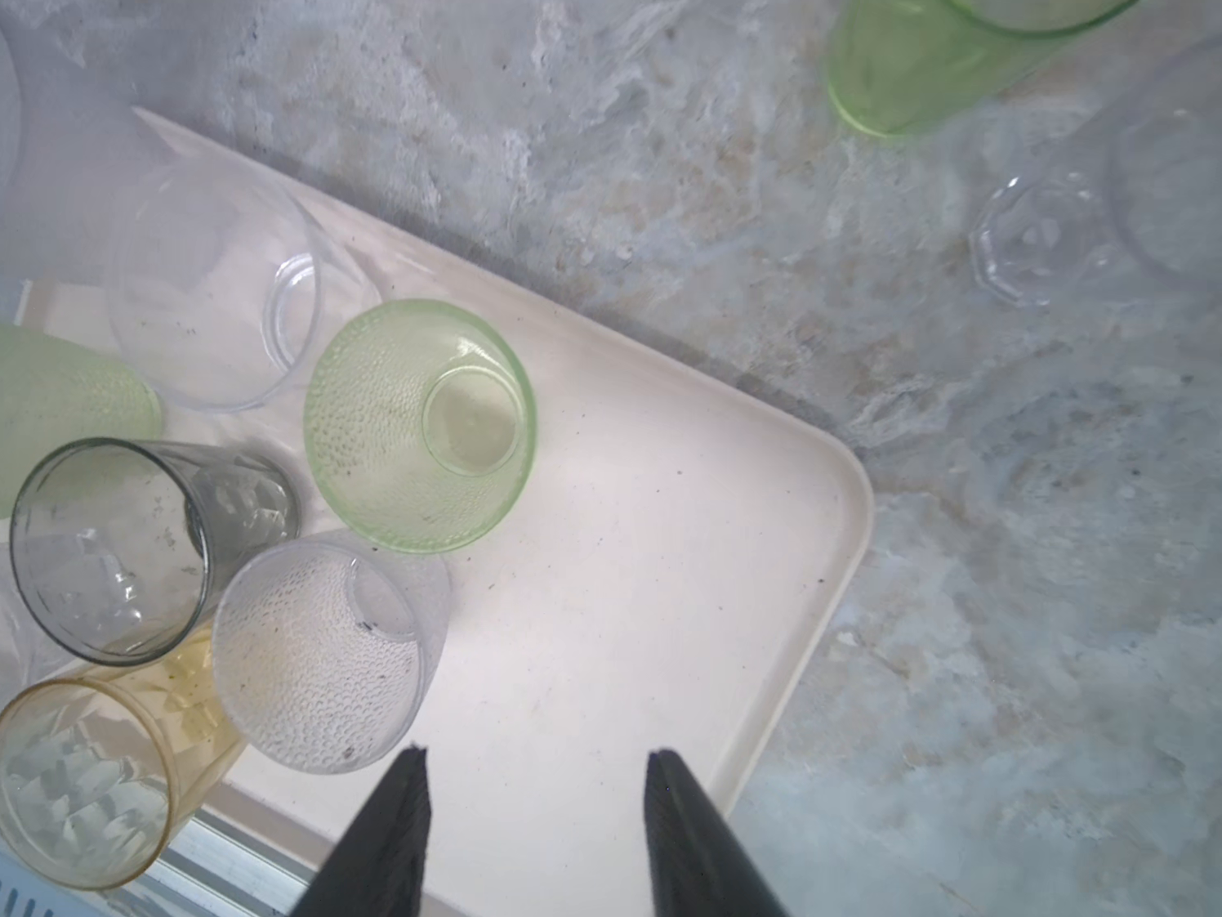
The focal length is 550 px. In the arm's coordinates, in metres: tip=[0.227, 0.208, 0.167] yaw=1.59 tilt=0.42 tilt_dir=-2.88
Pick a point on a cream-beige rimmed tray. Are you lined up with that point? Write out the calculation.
Cream-beige rimmed tray: at (657, 578)
Where the gripper would land: (569, 563)
Offset right in the image ≈ 0.040 m
Offset up in the image ≈ -0.005 m
Image right, in the arm's axes = (cos(yaw), sin(yaw)) = (cos(1.59), sin(1.59)) = (-0.019, 1.000)
Image up, in the arm's axes = (-sin(yaw), cos(yaw)) = (-1.000, -0.019)
Move = offset right * image right + offset up * image up = 0.040 * (-0.019, 1.000) + (-0.005) * (-1.000, -0.019) = (0.004, 0.040) m
New position = tip + move = (0.227, 0.208) + (0.004, 0.040) = (0.231, 0.248) m
Length of the move = sqrt(0.004^2 + 0.040^2) = 0.040 m
Lined up (within 0.02 m)? 0.040 >= 0.02, so no
